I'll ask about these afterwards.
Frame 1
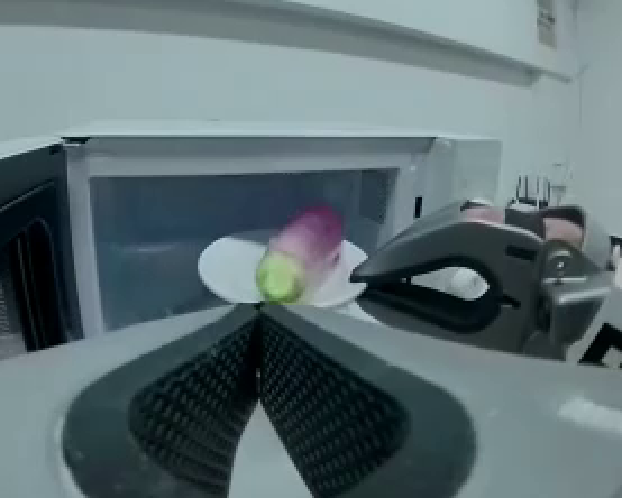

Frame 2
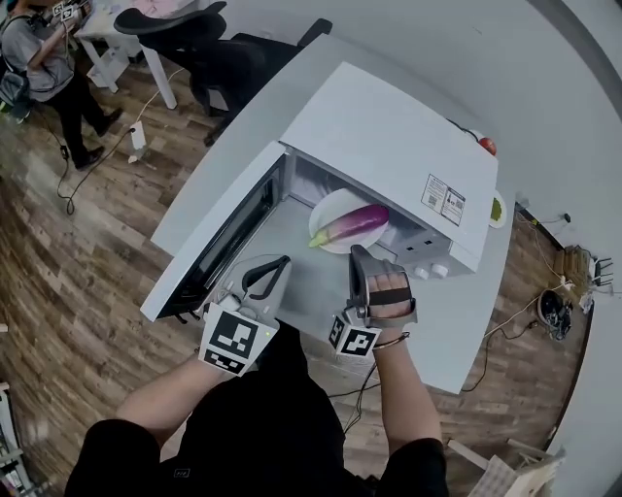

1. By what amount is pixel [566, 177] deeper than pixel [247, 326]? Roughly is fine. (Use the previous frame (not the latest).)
About 115 inches.
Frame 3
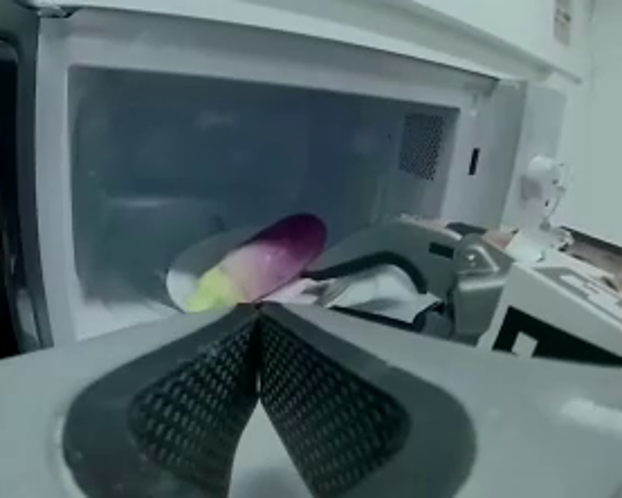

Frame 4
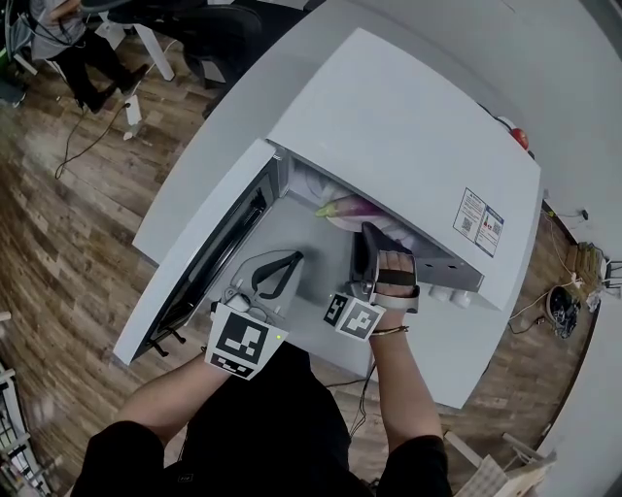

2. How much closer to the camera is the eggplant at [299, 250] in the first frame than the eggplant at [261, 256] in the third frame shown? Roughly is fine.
2 inches.
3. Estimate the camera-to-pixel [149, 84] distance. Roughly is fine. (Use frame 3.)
About 14 inches.
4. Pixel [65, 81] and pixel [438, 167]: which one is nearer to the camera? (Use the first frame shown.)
Pixel [438, 167].
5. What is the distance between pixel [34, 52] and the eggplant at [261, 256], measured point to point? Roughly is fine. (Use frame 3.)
About 8 inches.
